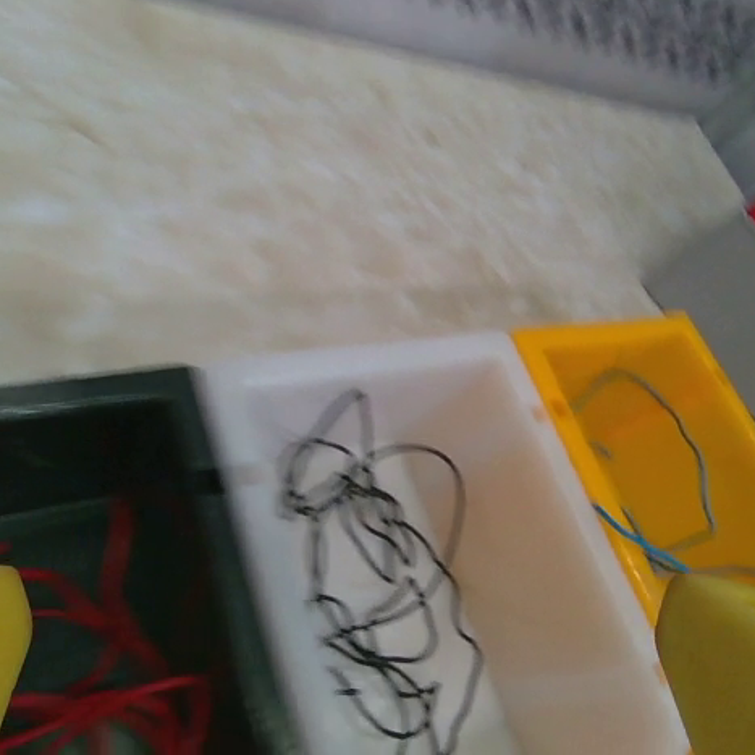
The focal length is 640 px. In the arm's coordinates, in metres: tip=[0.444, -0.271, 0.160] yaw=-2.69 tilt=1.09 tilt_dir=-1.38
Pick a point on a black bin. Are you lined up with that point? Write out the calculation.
Black bin: pixel (26, 392)
Spot straight below the gripper: (170, 685)
Gap right in the image ~ -0.053 m
Gap up in the image ~ 0.057 m
Image right, in the arm's axes = (cos(yaw), sin(yaw)) = (cos(-2.69), sin(-2.69)) = (-0.900, -0.436)
Image up, in the arm's axes = (-sin(yaw), cos(yaw)) = (0.436, -0.900)
Move = gap right * image right + gap up * image up = -0.053 * (-0.900, -0.436) + 0.057 * (0.436, -0.900) = (0.073, -0.028) m
Goal = tip + move = (0.444, -0.271) + (0.073, -0.028) = (0.517, -0.299) m
Distance to move = sqrt(0.073**2 + (-0.028)**2) = 0.078 m
Lined up (within 0.02 m)? 0.078 >= 0.02, so no
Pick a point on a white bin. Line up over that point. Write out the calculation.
White bin: pixel (366, 359)
Spot straight below the gripper: (170, 685)
Gap right in the image ~ 0.040 m
Gap up in the image ~ 0.094 m
Image right, in the arm's axes = (cos(yaw), sin(yaw)) = (cos(-2.69), sin(-2.69)) = (-0.900, -0.436)
Image up, in the arm's axes = (-sin(yaw), cos(yaw)) = (0.436, -0.900)
Move = gap right * image right + gap up * image up = 0.040 * (-0.900, -0.436) + 0.094 * (0.436, -0.900) = (0.005, -0.102) m
Goal = tip + move = (0.444, -0.271) + (0.005, -0.102) = (0.449, -0.373) m
Distance to move = sqrt(0.005**2 + (-0.102)**2) = 0.102 m
Lined up to begin with (within 0.02 m)? 0.102 >= 0.02, so no
